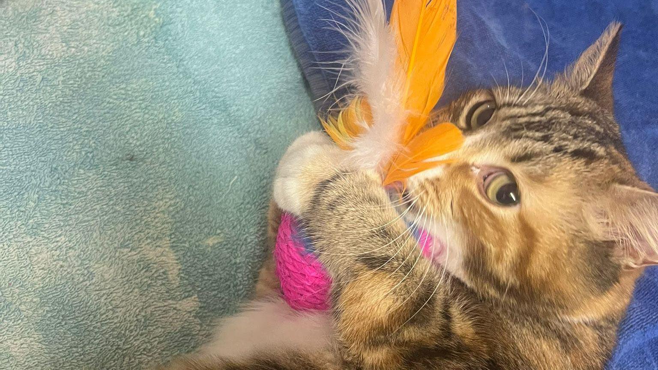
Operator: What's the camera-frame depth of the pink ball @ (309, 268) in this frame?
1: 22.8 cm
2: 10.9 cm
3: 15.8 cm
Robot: 1
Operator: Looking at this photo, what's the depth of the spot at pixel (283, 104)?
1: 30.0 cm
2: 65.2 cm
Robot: 1
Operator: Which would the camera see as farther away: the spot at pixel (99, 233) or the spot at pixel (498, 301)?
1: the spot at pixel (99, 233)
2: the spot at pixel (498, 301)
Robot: 1
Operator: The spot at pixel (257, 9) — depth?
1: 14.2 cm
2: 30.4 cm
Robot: 2
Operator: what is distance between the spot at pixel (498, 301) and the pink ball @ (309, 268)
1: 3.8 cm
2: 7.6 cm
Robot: 2
